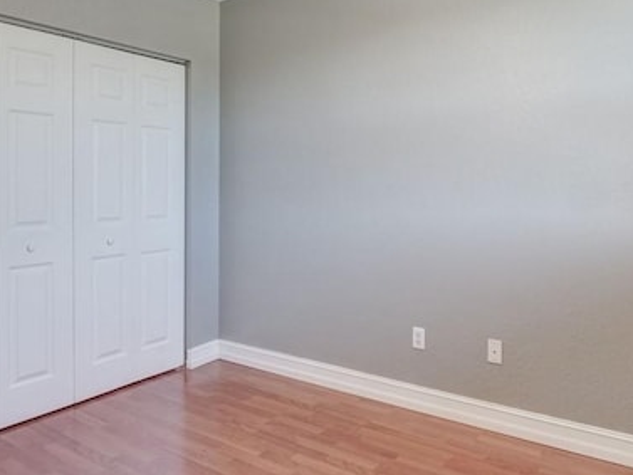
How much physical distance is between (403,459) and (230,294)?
1.71 meters

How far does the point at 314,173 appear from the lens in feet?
10.1

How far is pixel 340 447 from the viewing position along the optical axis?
242 centimetres

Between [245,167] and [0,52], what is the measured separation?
1.45m

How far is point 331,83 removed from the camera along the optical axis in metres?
2.96

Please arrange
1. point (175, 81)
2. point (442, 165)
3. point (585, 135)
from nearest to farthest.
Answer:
point (585, 135), point (442, 165), point (175, 81)

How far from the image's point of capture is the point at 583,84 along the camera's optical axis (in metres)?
2.14

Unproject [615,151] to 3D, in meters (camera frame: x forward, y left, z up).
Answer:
(2.10, -1.31, 0.37)

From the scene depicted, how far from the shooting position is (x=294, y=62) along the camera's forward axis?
3.12 meters

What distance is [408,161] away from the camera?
8.87ft

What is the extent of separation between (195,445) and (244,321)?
1.12 m

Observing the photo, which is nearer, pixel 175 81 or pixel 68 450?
pixel 68 450

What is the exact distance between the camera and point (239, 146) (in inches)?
136

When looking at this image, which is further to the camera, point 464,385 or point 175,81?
point 175,81

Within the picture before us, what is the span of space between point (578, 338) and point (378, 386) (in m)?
1.13

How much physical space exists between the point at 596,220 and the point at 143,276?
8.41ft

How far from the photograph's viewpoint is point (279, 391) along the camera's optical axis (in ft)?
10.1

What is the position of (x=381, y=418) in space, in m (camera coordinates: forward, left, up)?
(2.71, -0.35, -0.93)

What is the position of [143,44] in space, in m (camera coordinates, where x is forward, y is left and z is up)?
(3.04, 1.03, 1.16)

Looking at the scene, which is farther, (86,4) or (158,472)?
(86,4)

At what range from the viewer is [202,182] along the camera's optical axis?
137 inches

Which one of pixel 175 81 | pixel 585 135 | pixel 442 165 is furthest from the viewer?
pixel 175 81

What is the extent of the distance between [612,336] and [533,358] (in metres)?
0.37
